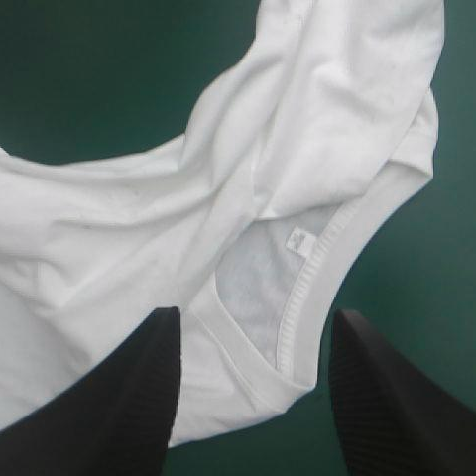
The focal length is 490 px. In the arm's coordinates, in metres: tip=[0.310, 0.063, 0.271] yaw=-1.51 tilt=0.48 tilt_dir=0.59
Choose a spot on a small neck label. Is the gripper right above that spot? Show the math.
Small neck label: at (300, 239)
Spot straight below the gripper: (328, 283)
Offset right in the image ≈ -0.016 m
Offset up in the image ≈ 0.026 m
Image right, in the arm's axes = (cos(yaw), sin(yaw)) = (cos(-1.51), sin(-1.51)) = (0.061, -0.998)
Image up, in the arm's axes = (-sin(yaw), cos(yaw)) = (0.998, 0.061)
Move = offset right × image right + offset up × image up = -0.016 × (0.061, -0.998) + 0.026 × (0.998, 0.061) = (0.025, 0.018) m
New position = tip + move = (0.310, 0.063) + (0.025, 0.018) = (0.335, 0.081) m
Distance to move = √(0.025² + 0.018²) = 0.031 m
Lined up (within 0.02 m)? 0.031 ≥ 0.02, so no
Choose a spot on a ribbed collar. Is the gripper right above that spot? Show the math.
Ribbed collar: at (315, 292)
Spot straight below the gripper: (328, 283)
Offset right in the image ≈ -0.007 m
Offset up in the image ≈ -0.006 m
Image right, in the arm's axes = (cos(yaw), sin(yaw)) = (cos(-1.51), sin(-1.51)) = (0.061, -0.998)
Image up, in the arm's axes = (-sin(yaw), cos(yaw)) = (0.998, 0.061)
Move = offset right × image right + offset up × image up = -0.007 × (0.061, -0.998) + (-0.006) × (0.998, 0.061) = (-0.006, 0.007) m
New position = tip + move = (0.310, 0.063) + (-0.006, 0.007) = (0.304, 0.070) m
Distance to move = √((-0.006)² + 0.007²) = 0.009 m
Lined up (within 0.02 m)? 0.009 < 0.02, so yes
